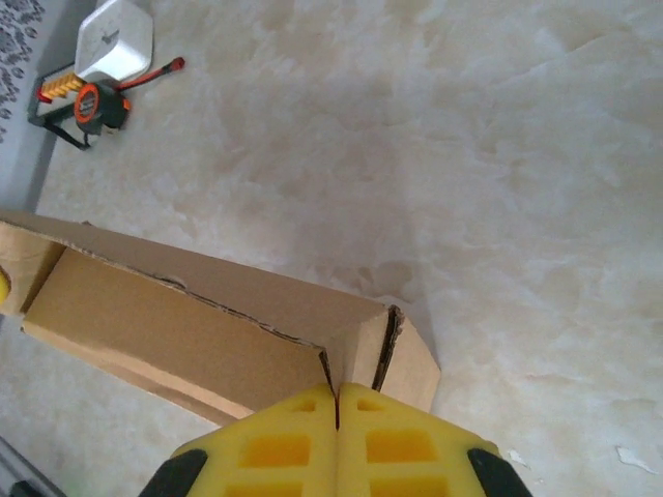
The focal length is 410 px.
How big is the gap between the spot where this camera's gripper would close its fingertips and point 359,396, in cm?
1.2

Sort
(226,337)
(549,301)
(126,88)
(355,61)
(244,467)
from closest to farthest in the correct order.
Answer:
(244,467)
(226,337)
(549,301)
(355,61)
(126,88)

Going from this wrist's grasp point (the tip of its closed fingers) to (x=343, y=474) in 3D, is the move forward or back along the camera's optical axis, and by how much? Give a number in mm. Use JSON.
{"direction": "back", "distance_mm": 35}

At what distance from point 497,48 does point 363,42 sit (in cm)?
10.7

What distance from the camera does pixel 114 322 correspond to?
0.149 meters

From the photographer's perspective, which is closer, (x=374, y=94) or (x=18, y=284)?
(x=18, y=284)

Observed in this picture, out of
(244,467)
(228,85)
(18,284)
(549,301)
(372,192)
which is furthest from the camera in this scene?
(228,85)

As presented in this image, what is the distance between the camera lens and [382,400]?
8.1cm

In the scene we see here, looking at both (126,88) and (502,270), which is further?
(126,88)

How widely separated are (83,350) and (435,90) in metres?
0.264

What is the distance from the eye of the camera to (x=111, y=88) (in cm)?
45.8

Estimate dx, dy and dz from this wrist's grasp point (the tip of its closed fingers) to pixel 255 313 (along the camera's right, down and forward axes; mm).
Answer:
(-21, -20, 13)

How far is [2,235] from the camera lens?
0.153m

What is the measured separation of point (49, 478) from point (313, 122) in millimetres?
452

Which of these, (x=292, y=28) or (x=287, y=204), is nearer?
(x=287, y=204)

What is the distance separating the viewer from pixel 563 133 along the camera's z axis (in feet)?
0.795

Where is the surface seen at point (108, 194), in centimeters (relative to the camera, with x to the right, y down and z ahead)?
(-25.7, -6.8, 46.6)

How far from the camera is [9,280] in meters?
0.159

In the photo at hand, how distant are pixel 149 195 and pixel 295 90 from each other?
19.3 centimetres

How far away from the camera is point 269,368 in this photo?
12.7 centimetres

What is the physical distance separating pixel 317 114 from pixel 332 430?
0.303 m

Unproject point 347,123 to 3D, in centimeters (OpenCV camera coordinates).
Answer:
(1.2, -10.2, 32.0)

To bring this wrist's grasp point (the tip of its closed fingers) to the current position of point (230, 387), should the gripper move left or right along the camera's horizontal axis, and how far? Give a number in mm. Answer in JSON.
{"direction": "left", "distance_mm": 33}

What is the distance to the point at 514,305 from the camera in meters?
0.239

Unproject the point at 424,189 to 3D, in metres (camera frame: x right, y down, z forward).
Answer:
(0.063, -0.043, 0.279)

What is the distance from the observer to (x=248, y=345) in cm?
13.1

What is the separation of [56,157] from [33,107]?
0.294 feet
